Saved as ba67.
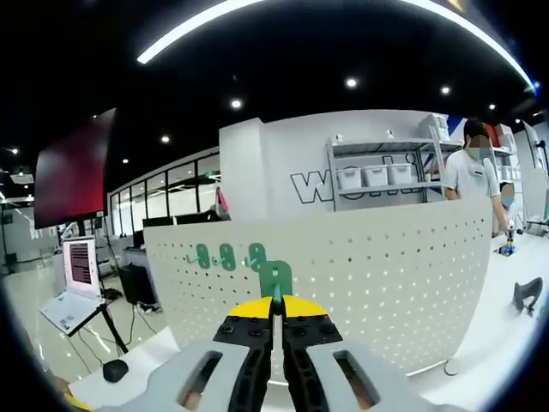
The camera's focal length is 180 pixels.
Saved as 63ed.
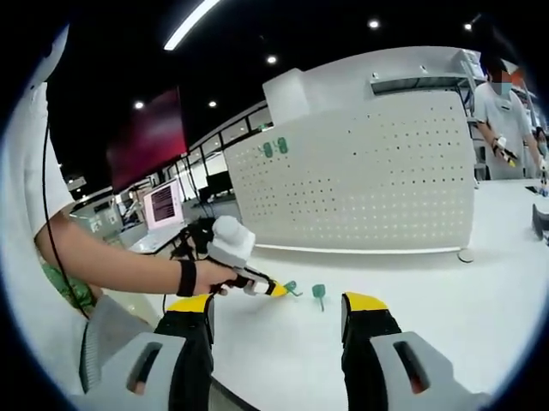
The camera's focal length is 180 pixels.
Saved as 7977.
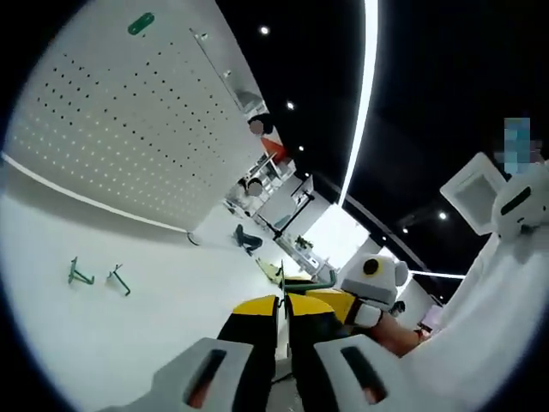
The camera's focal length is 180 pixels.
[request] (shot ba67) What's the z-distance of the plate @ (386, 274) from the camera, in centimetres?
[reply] 20.6
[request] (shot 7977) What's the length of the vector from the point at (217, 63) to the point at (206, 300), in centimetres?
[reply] 313.0
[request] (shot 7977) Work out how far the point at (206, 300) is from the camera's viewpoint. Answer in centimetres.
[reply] 35.0
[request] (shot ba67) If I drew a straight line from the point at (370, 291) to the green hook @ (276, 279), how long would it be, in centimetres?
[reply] 16.6
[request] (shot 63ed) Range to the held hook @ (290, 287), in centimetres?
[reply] 37.1
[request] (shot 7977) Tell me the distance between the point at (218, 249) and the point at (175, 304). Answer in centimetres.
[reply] 39.4
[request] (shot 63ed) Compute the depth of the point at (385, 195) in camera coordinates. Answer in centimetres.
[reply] 35.8
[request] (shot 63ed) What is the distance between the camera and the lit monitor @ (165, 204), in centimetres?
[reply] 81.3
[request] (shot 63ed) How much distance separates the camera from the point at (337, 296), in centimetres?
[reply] 32.3
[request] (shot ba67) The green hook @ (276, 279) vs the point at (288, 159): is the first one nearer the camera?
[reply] Yes
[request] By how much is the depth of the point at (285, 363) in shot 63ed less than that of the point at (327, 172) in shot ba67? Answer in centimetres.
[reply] 234.7
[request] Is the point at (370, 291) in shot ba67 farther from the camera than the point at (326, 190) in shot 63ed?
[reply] No
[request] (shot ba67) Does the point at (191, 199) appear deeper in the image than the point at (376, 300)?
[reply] Yes
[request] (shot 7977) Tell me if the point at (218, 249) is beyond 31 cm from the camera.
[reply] Yes
